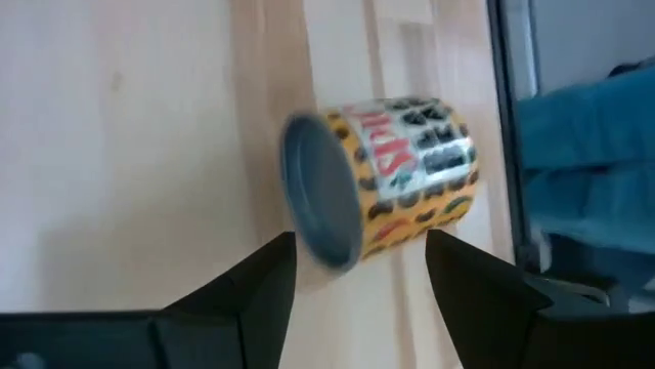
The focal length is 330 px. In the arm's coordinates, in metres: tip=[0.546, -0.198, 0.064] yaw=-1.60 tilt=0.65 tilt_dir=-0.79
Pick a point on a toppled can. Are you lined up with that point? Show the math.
Toppled can: pixel (381, 174)
Where the gripper would land if lowered vertically: (316, 240)
Error right in the image ≈ 0.005 m
Error up in the image ≈ 0.023 m
Image right, in the arm's axes = (cos(yaw), sin(yaw)) = (cos(-1.60), sin(-1.60)) = (-0.029, -1.000)
Image up, in the arm's axes = (-sin(yaw), cos(yaw)) = (1.000, -0.029)
Move = error right * image right + error up * image up = 0.005 * (-0.029, -1.000) + 0.023 * (1.000, -0.029) = (0.023, -0.006) m
Goal = tip + move = (0.546, -0.198) + (0.023, -0.006) = (0.569, -0.204) m
Length of the move = sqrt(0.023^2 + (-0.006)^2) = 0.024 m
Lined up (within 0.02 m)? 0.024 >= 0.02, so no
